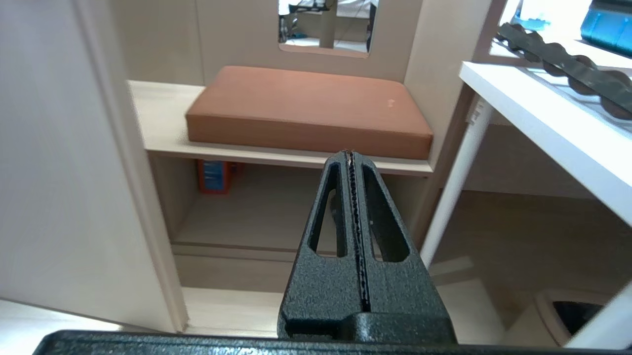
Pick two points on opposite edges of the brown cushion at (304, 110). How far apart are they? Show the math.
Physical size ≈ 68.1 cm
Opposite edges: (194, 102), (424, 120)
Size in pixels = √((424 − 194)² + (120 − 102)²) = 231 px
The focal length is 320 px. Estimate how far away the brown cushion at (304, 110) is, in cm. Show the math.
Distance from the camera = focal length × physical size ÷ size in pixels = 320 × 68.1 ÷ 231 = 94.3 cm
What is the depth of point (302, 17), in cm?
112.9
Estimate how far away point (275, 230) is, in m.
1.166
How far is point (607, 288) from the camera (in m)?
1.170
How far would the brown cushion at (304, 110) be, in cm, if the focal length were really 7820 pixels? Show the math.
Distance from the camera = focal length × physical size ÷ size in pixels = 7820 × 68.1 ÷ 231 = 2305.4 cm
